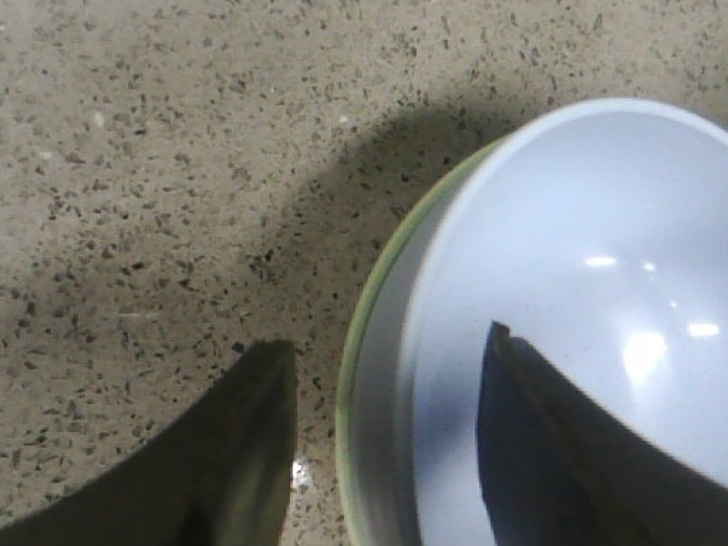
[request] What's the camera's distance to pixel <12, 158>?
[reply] approximately 17.8 cm
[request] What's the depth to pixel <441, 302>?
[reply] approximately 17.0 cm
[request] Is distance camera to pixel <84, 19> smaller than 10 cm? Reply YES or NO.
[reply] NO
